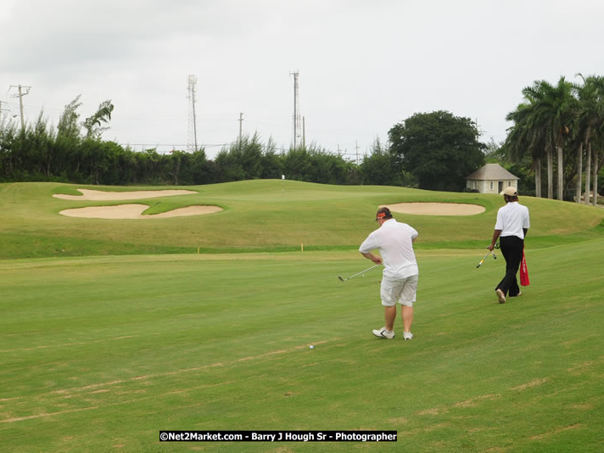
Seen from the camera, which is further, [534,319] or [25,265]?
[25,265]

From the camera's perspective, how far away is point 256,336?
1208 centimetres

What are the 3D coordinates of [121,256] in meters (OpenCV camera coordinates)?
(-8.44, 1.41, 30.22)

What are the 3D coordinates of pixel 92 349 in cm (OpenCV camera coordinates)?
(-372, 219, 1142)

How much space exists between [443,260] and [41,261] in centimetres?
1730

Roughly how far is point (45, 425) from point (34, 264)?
21.1 m

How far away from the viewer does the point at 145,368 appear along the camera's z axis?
9989 mm

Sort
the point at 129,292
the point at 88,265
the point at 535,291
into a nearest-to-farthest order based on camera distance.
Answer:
the point at 535,291
the point at 129,292
the point at 88,265

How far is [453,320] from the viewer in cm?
1219

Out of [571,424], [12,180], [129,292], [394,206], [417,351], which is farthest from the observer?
[12,180]

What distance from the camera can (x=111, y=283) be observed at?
20.0 meters

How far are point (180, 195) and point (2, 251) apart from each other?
28.4m

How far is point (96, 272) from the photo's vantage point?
23.4m

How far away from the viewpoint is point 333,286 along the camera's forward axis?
18.9m

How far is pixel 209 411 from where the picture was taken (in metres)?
7.52

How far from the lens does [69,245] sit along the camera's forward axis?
116 ft

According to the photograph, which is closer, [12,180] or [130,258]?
[130,258]

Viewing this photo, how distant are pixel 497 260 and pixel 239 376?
53.1 ft

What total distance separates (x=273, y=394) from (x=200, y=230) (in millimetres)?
32342

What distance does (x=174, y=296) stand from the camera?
1740 cm

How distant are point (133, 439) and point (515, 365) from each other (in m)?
4.77

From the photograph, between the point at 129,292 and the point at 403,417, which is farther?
the point at 129,292

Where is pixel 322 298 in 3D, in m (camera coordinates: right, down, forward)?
(0.54, 1.85, 16.69)
